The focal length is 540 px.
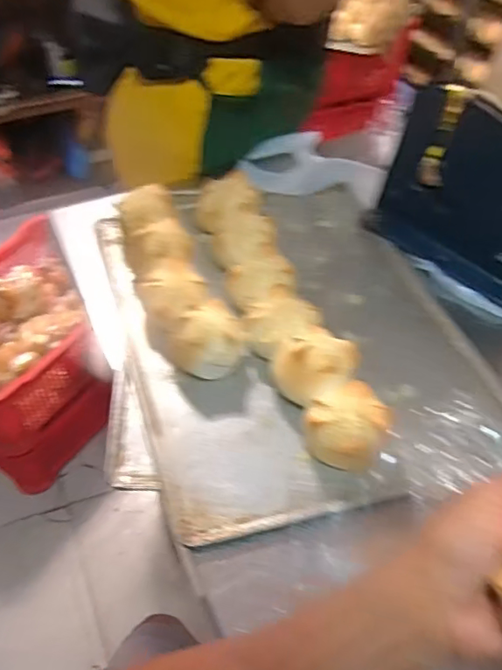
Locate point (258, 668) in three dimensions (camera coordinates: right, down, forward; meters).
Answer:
(0.005, 0.191, 0.282)

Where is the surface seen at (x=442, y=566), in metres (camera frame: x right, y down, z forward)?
(0.099, 0.122, 0.279)

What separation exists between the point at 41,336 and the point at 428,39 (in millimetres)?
1395

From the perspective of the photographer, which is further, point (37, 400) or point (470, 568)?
point (37, 400)

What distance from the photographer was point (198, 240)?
67.9cm

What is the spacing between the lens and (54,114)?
69.18 inches

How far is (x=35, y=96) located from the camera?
1665mm

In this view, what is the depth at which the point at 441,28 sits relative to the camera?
173.8 cm

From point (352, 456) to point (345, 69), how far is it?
1.51 meters

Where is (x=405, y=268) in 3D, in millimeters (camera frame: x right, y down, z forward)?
(168, -65, 656)

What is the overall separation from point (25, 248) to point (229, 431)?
957mm

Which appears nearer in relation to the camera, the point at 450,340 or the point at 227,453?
the point at 227,453

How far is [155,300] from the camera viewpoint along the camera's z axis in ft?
1.80

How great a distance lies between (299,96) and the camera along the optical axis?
31.75 inches

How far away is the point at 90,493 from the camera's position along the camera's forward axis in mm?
1180

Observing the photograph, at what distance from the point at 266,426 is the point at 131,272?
255mm

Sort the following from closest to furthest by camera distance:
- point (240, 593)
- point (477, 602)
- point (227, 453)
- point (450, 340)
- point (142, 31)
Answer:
point (477, 602), point (240, 593), point (227, 453), point (450, 340), point (142, 31)

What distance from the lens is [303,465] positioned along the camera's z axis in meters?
0.47

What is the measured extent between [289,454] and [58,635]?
0.76 m

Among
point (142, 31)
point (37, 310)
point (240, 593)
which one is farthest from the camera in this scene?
point (37, 310)

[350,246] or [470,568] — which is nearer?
[470,568]

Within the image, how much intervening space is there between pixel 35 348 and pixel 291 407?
804 millimetres

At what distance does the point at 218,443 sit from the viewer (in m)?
0.48
